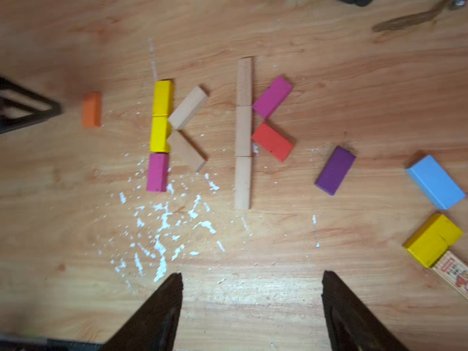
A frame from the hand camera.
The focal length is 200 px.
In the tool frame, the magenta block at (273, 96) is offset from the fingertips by 1.1 in right, 1.9 in up and 10.2 in forward.
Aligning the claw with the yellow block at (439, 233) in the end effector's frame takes 9.0 in right and 3.3 in down.
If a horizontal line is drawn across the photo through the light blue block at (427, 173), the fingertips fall below it.
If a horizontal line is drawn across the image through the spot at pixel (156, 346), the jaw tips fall above it.
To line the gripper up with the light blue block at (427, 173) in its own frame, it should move 8.7 in right and 1.1 in down.
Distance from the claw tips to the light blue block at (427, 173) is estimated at 10.9 in.
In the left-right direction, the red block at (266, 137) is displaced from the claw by 0.6 in right.
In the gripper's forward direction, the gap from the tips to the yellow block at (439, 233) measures 4.9 in.
